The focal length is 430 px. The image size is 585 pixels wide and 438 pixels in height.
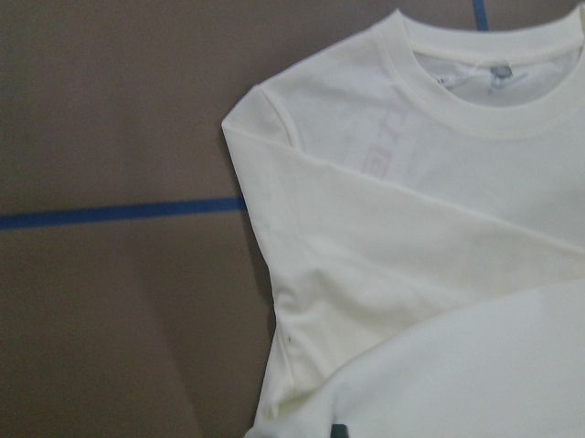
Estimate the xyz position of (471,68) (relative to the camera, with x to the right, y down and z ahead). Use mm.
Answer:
(146, -125, 348)

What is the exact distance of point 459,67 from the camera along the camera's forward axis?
348mm

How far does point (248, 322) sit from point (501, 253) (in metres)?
0.201

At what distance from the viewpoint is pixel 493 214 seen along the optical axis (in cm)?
33.1

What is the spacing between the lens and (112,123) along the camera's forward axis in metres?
0.319

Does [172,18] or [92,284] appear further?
[172,18]

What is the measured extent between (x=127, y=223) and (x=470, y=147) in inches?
10.62

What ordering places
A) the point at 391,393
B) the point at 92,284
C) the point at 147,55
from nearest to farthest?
1. the point at 391,393
2. the point at 92,284
3. the point at 147,55

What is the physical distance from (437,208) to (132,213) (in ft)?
0.752

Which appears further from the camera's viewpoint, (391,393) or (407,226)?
(407,226)

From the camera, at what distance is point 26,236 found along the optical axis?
0.304m

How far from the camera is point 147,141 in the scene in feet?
1.050

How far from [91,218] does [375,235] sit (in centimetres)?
20.9

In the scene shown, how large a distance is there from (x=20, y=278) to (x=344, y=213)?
23.7cm

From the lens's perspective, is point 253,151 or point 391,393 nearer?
point 391,393

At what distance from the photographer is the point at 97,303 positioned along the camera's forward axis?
0.303 metres

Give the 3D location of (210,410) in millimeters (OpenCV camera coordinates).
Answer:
(-58, 134, 302)

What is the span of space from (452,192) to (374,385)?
164mm

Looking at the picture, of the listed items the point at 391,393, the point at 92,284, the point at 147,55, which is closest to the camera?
the point at 391,393

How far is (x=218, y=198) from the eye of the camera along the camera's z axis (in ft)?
1.046

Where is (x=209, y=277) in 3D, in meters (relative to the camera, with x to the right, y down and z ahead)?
(-0.061, 0.041, 0.311)

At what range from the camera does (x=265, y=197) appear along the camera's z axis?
1.046 ft

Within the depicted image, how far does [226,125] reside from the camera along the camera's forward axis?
32.4cm
